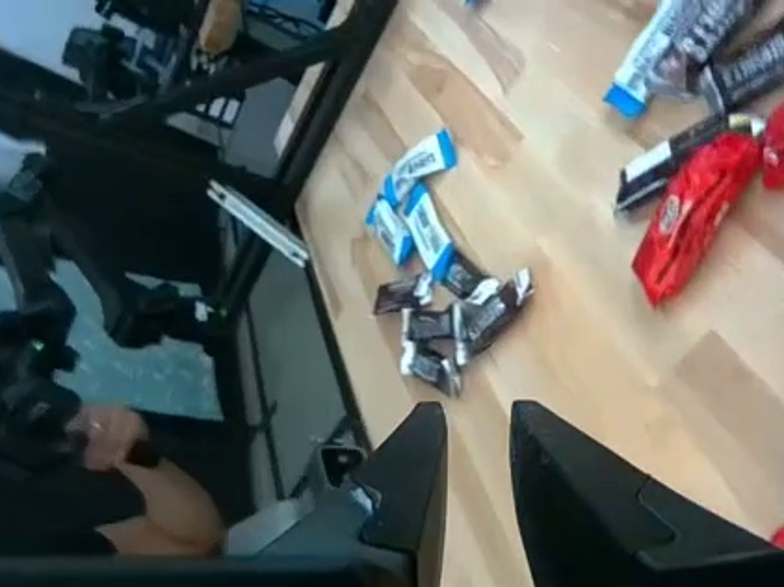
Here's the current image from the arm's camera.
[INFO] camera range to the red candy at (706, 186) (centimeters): 27
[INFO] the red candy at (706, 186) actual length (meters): 0.08
